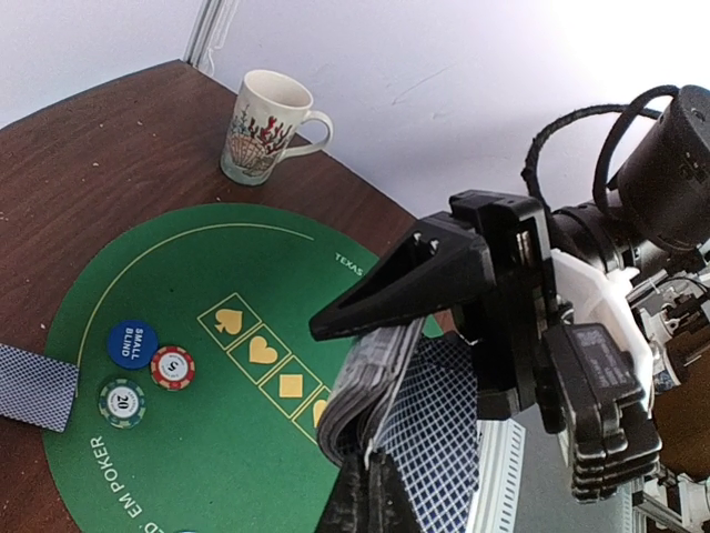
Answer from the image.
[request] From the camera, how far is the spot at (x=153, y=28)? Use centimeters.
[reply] 47.1 cm.
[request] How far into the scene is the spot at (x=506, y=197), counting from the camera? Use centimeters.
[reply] It's 14.8 cm away.
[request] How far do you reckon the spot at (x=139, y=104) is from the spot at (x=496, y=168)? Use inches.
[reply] Roughly 23.8 in.
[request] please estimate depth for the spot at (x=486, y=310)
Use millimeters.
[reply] It's about 158 mm away.
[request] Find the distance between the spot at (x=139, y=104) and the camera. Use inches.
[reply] It's about 18.2 in away.
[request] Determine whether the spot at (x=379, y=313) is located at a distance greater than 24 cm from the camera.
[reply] No.
